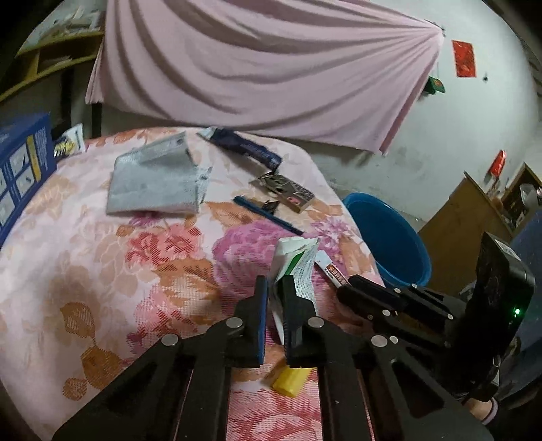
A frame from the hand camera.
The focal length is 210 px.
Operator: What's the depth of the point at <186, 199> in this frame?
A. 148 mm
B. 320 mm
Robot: A
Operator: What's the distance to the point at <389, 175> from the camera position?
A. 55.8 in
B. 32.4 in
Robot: A
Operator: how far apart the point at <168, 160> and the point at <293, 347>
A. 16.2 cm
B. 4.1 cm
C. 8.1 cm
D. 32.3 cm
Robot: A
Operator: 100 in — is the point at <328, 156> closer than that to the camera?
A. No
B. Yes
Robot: B
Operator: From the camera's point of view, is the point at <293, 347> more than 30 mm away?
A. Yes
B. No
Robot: A
